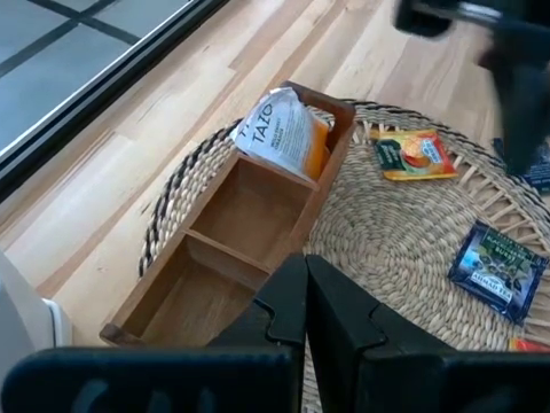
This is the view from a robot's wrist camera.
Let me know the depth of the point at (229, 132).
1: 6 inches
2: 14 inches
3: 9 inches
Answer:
2
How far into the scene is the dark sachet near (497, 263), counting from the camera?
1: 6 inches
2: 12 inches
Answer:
2
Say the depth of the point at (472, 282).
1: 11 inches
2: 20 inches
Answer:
1
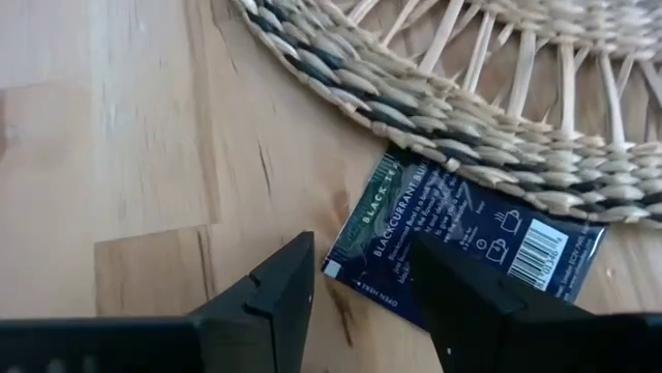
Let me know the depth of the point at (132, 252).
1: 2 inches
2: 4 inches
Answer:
2
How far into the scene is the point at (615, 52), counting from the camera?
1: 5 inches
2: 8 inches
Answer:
1
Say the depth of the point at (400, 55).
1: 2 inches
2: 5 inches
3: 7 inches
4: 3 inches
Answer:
2
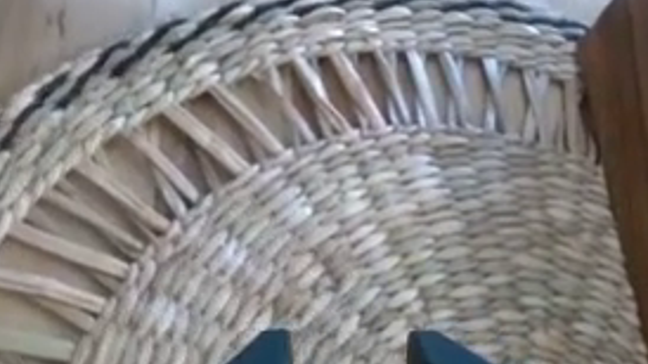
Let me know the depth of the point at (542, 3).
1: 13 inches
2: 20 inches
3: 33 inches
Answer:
1
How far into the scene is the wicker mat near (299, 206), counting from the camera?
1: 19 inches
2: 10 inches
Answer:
2
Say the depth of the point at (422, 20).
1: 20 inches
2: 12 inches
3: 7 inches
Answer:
2
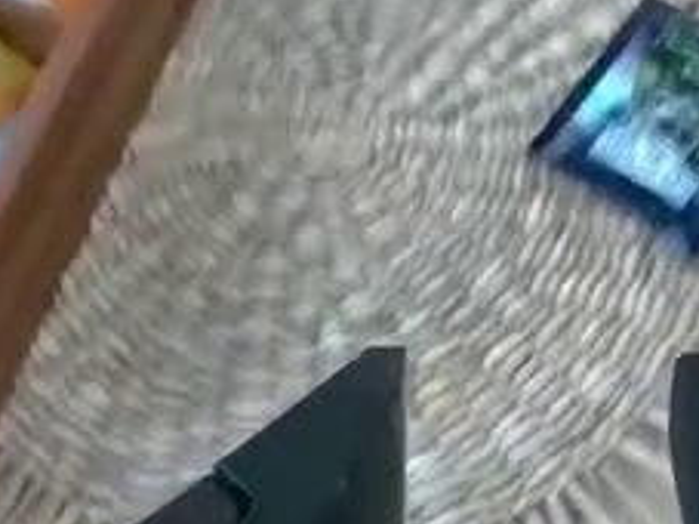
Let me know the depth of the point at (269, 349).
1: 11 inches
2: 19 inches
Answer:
1
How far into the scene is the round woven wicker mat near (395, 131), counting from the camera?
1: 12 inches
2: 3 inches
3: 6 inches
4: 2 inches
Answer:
1
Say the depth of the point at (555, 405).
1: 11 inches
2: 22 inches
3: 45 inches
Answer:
1
